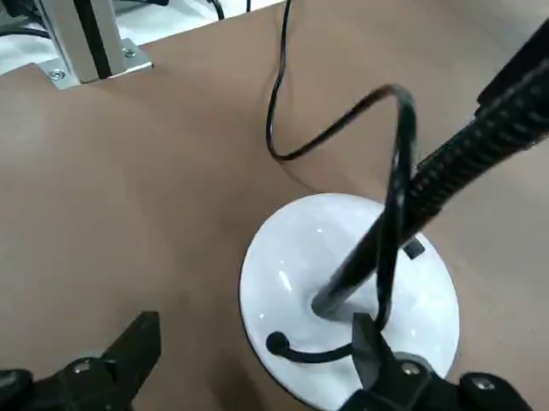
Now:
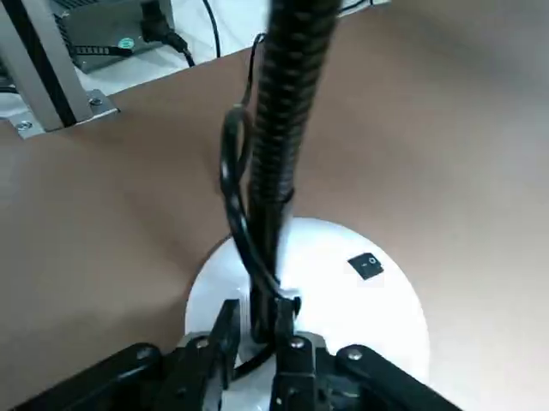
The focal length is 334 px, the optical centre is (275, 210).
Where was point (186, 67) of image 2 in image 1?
[216, 19]
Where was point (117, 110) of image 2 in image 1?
[151, 63]
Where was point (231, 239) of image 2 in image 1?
[280, 208]
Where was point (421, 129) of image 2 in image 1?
[450, 108]
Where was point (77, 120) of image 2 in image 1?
[112, 72]
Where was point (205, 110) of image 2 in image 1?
[241, 71]
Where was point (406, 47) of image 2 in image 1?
[437, 16]
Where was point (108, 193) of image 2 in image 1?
[153, 153]
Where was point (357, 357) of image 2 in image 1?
on the gripper
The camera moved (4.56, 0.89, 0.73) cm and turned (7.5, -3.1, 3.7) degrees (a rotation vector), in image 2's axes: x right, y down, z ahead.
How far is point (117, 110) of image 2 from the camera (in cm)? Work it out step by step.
In image 1: (151, 63)
Lens distortion: small
Without the rotation = (151, 63) rotated by (-7.5, 3.1, -3.7) degrees = (169, 122)
Parallax in x = 169 - 117 = 52 px
Pixels from centre = 169 - 275 = -106 px
Depth = (focal length * move right - pixels from centre * move ahead) / parallax = (334 * 4.56 - (-106) * 0.73) / 52 = (1523.04 - (-77.38)) / 52 = 1600.42 / 52 = 30.8 cm
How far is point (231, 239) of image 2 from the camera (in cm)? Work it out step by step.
In image 1: (280, 208)
Lens distortion: small
Without the rotation = (280, 208) rotated by (-7.5, 3.1, -3.7) degrees = (300, 251)
Parallax in x = 300 - 231 = 69 px
Pixels from centre = 300 - 275 = 25 px
Depth = (focal length * move right - pixels from centre * move ahead) / parallax = (334 * 4.56 - 25 * 0.73) / 69 = (1523.04 - 18.25) / 69 = 1504.79 / 69 = 21.8 cm
